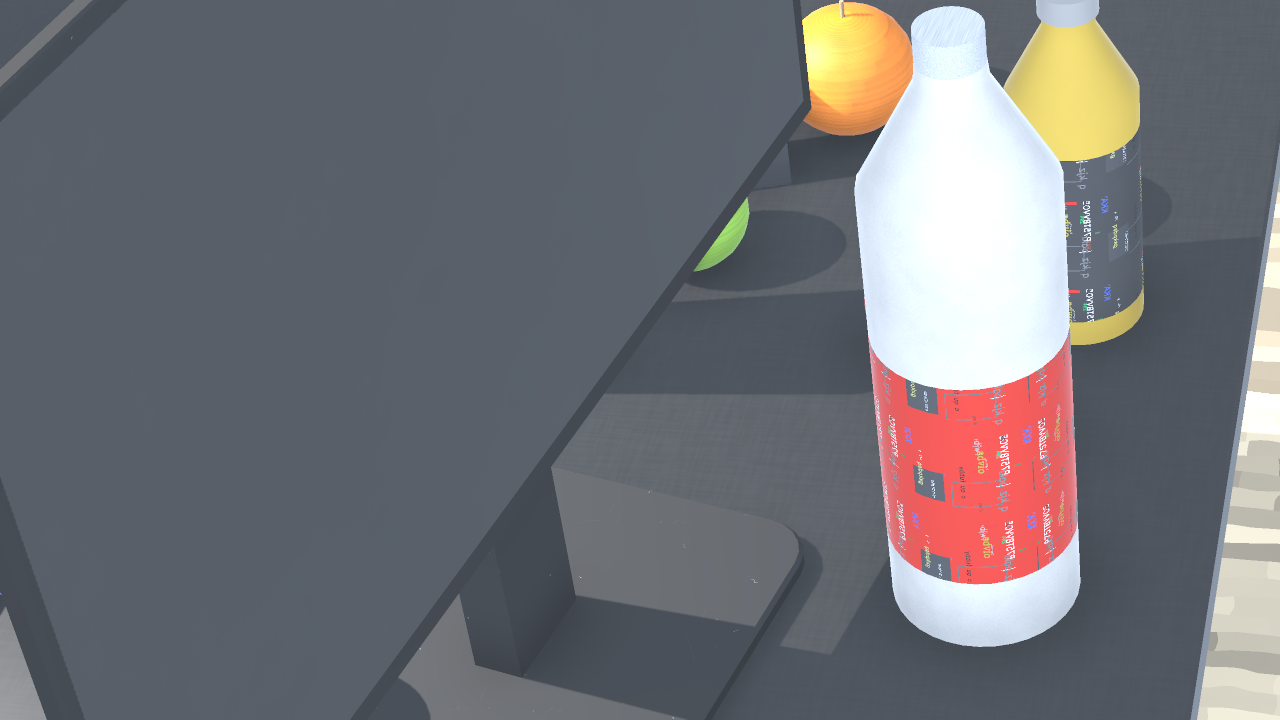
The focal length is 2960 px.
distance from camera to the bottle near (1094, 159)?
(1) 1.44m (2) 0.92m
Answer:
1
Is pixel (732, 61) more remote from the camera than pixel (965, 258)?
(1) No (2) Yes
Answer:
2
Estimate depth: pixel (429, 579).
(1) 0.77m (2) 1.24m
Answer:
2
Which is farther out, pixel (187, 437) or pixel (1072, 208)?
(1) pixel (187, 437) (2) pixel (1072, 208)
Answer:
2
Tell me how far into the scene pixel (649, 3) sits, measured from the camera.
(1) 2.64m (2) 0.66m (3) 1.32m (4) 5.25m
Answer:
3
